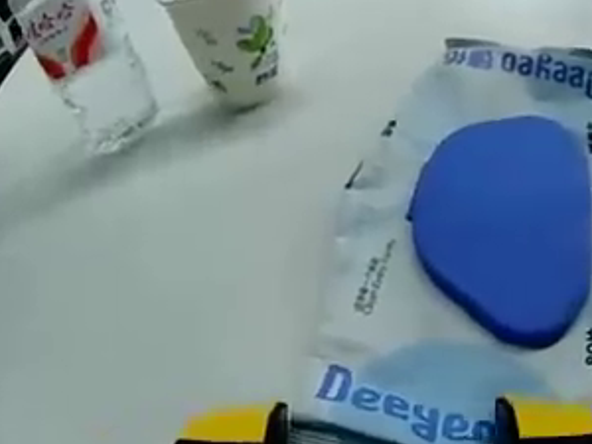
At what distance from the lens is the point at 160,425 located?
0.462 ft

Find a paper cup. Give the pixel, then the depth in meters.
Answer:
(222, 28), 0.197 meters

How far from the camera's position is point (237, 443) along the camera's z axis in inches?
3.49

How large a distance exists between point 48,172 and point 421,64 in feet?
0.89

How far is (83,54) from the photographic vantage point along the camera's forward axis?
0.653 ft

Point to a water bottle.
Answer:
(81, 38)

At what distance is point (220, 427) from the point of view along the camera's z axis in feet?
0.31

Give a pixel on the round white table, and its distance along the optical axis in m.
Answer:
(101,314), 0.179 m

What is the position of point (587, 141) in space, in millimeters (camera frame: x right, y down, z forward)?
(134, -39, 158)

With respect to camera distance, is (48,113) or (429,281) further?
(48,113)

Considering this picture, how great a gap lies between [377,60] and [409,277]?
0.16 meters

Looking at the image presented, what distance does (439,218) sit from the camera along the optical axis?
0.15 metres

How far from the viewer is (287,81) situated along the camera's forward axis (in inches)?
9.97

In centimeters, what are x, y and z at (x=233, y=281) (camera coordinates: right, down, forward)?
(-2.6, 2.4, 17.2)

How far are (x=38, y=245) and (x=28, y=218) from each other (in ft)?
0.12

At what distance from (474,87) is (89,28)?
0.687ft

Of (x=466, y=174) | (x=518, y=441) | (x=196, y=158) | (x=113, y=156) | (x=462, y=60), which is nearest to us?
(x=518, y=441)

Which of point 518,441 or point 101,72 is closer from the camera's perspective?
point 518,441

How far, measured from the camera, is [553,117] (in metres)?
0.17

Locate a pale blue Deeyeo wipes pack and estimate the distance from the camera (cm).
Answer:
(506, 235), 14.1 cm

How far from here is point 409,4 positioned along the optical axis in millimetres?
293
